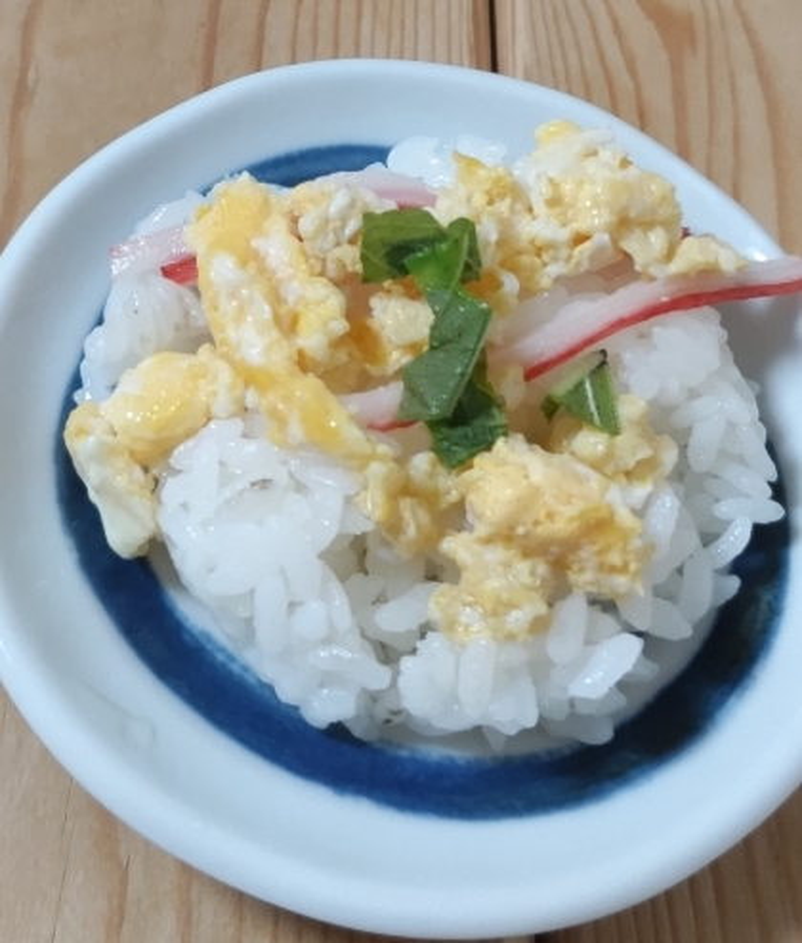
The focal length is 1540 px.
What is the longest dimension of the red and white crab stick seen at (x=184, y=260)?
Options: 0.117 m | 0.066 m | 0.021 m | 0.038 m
0.038 m
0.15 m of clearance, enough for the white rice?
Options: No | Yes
Yes
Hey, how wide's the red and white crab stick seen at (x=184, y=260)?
0.007 m
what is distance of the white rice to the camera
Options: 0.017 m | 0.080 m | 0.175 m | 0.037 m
0.175 m
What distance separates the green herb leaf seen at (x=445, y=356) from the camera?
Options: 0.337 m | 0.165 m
0.165 m
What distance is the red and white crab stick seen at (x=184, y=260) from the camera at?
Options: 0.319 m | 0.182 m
0.182 m
